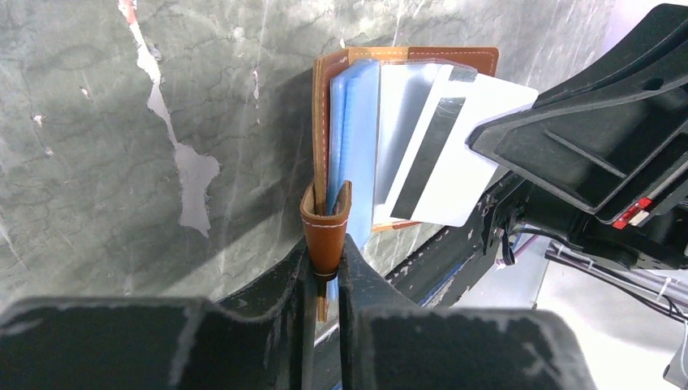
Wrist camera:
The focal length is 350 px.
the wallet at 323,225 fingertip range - 1.8 inches
